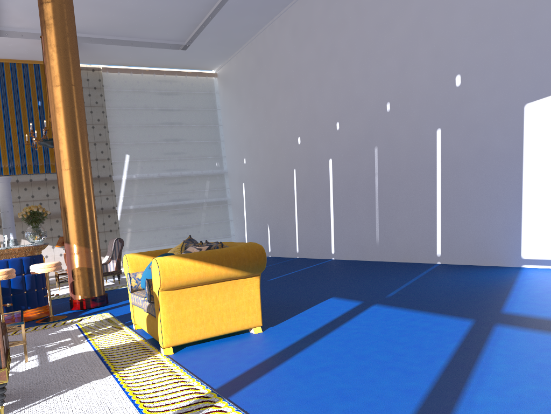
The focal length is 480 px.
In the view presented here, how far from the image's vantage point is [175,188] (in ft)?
46.5

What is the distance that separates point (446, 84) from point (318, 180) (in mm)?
3949

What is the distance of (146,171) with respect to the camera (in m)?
13.8

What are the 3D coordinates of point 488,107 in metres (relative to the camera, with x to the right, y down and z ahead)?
(2.85, -1.47, 6.71)

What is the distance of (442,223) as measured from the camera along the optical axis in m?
7.65

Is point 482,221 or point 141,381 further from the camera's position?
point 482,221

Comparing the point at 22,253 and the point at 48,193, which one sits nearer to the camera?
the point at 22,253

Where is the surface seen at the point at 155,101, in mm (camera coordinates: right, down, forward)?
(-3841, -3259, 14038)

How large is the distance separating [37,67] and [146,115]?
2.99m

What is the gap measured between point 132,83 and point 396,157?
28.7 ft

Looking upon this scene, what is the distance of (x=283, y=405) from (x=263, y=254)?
179 cm

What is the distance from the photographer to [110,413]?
2841mm

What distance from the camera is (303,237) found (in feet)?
37.5

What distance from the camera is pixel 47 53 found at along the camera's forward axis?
716 centimetres

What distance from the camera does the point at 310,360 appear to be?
3.46 meters

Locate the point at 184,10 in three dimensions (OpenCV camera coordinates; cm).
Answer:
(-237, -469, 1113)

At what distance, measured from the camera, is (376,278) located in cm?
698

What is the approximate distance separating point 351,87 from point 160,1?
4.79m

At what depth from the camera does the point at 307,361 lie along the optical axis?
3.44 m

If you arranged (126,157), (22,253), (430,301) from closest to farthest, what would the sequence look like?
(430,301), (22,253), (126,157)

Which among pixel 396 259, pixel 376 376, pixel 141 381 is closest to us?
pixel 376 376

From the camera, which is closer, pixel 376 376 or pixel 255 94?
pixel 376 376

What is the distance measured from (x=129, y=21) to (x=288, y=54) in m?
3.89
